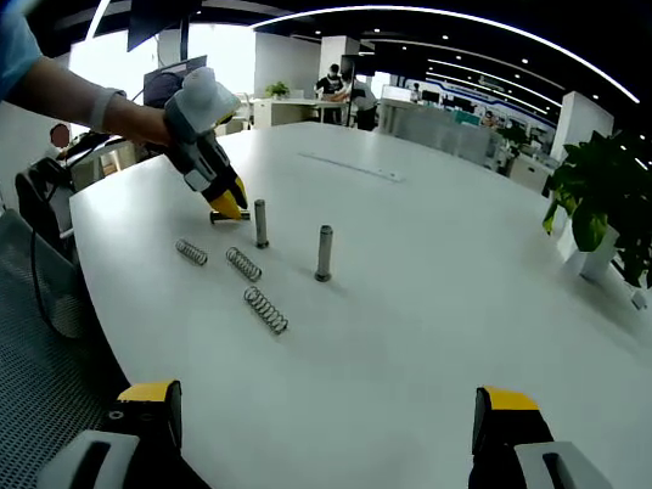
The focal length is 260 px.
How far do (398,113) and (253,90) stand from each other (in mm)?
3840

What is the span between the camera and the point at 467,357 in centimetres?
19.1

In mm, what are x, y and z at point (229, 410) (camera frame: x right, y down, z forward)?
(-67, 114, 143)

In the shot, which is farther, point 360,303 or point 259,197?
point 259,197

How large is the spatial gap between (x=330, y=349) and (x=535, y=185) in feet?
9.476

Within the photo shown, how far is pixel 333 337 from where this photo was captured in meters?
0.206

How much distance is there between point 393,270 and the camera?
0.942 ft

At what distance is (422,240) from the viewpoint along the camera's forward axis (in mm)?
349

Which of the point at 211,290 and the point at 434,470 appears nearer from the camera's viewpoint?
the point at 434,470

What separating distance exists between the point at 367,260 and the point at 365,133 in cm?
95.7

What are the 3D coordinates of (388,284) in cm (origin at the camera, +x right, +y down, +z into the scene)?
(6.7, 4.2, 26.8)

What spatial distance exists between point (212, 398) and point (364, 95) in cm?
419.1

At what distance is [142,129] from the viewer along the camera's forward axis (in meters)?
0.225

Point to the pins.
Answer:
[262,224]

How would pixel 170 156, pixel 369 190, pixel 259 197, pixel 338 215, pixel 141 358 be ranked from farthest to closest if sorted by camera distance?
pixel 369 190, pixel 259 197, pixel 338 215, pixel 170 156, pixel 141 358

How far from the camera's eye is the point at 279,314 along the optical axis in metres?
0.209

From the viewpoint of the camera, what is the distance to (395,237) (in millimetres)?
348

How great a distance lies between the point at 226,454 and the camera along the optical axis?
0.378ft
